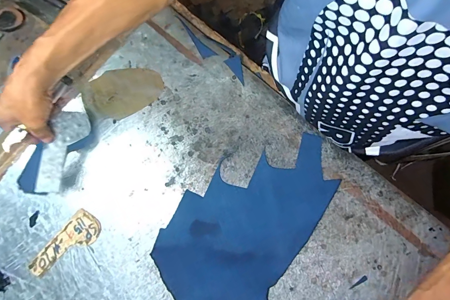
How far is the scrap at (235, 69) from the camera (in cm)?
51.1
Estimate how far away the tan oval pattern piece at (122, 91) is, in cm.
50.9
